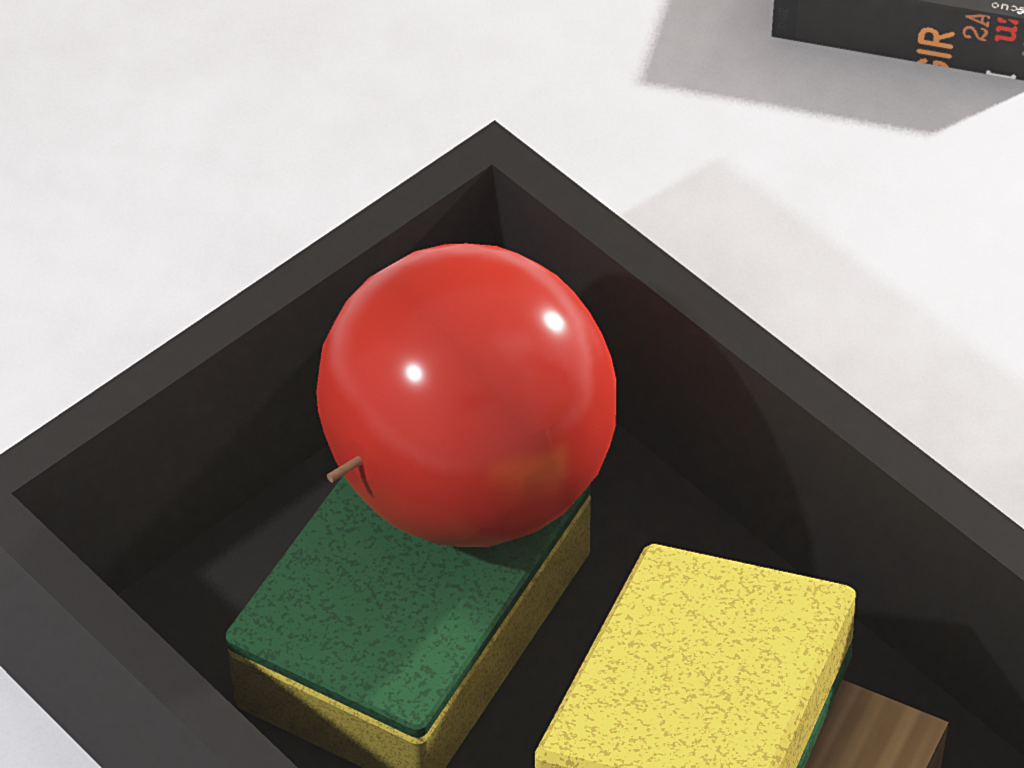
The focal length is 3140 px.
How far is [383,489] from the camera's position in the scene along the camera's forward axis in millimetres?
833

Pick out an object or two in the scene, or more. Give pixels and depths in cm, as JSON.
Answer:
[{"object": "sponge", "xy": [394, 631], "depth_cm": 85.5}]

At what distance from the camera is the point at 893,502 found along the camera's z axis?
0.85m

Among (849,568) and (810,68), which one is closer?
(849,568)

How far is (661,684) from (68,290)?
28.0cm

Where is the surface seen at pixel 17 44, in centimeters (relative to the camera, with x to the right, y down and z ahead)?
(-16.6, -11.4, 105.4)

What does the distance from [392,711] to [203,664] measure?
7.7cm

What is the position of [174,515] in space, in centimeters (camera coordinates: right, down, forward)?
(-9.7, 3.8, 90.3)

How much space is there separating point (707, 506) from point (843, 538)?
58 mm

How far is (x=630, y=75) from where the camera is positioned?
104.1cm

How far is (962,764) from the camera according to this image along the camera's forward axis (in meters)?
0.87

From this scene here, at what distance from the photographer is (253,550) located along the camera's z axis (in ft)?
3.01

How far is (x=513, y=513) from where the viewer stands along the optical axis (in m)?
0.83

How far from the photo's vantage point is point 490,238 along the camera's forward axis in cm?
93.7

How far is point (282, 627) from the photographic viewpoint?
0.86 m

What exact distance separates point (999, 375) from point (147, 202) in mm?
276

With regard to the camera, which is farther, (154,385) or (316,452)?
(316,452)

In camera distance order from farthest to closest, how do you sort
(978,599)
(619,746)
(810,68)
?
(810,68) > (978,599) > (619,746)
